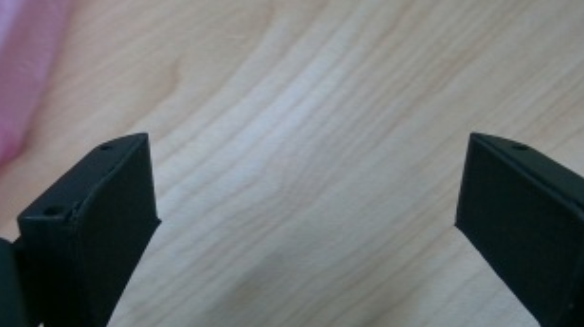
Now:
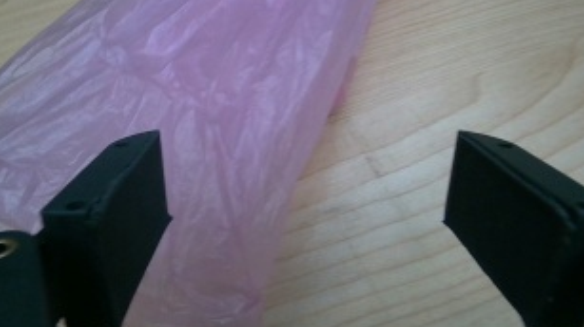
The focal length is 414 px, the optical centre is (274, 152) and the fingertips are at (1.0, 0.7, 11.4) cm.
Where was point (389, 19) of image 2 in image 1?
[93, 21]
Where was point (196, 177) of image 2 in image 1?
out of view
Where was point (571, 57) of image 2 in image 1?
[270, 13]
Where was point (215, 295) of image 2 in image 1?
out of view
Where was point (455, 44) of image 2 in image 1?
[159, 30]
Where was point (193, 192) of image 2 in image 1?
out of view
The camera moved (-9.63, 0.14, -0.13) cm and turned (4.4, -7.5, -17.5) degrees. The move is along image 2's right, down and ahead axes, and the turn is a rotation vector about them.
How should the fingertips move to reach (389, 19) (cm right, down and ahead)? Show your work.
In image 1: (93, 21)
Lens distortion: small
With the camera's turn undone = (93, 21) rotated by (-4.4, 7.5, 17.5) degrees = (196, 22)
Disparity in x = 196 - 389 = -193 px
Pixels from centre = 196 - 274 = -78 px
Depth = (focal length * move right - pixels from centre * move ahead) / disparity = (414 * (-9.63) - (-78) * (-0.13)) / (-193) = (-3986.82 - 10.14) / (-193) = -3996.96 / (-193) = 20.7 cm
Right of the camera = (x - centre x) * depth / focal length = (389 - 274) * 20.7 / 414 = 5.8 cm
Down from the camera = (y - centre y) * depth / focal length = (19 - 152) * 20.7 / 414 = -6.6 cm
Offset = (right, down, depth) - fingertips = (5.8, -6.6, 20.7) - (1.0, 0.7, 11.4) = (4.8, -7.3, 9.3) cm
Between the fingers? no
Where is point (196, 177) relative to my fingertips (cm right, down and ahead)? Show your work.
In image 1: out of view, so can't triangulate
Depth: about 15.0 cm
Right of the camera = (x - centre x) * depth / focal length = (196 - 274) * 15.0 / 414 = -2.8 cm
Down from the camera = (y - centre y) * depth / focal length = (177 - 152) * 15.0 / 414 = 0.9 cm
Offset = (right, down, depth) - fingertips = (-2.8, 0.9, 15.0) - (1.0, 0.7, 11.4) = (-3.8, 0.2, 3.6) cm
Between the fingers? no
